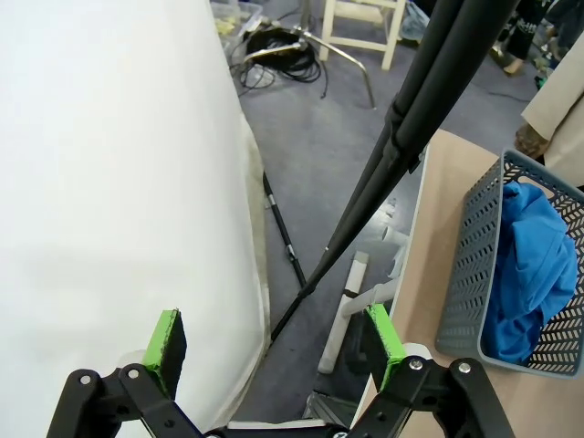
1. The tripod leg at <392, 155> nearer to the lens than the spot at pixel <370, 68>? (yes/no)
Yes
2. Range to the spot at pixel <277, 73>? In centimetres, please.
~165.9 cm
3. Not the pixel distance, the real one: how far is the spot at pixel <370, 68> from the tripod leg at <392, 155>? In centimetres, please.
~171.6 cm
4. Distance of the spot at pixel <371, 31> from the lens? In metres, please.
~1.810 m
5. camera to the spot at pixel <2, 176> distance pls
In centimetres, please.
~17.7 cm
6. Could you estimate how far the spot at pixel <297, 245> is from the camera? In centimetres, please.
~137.3 cm
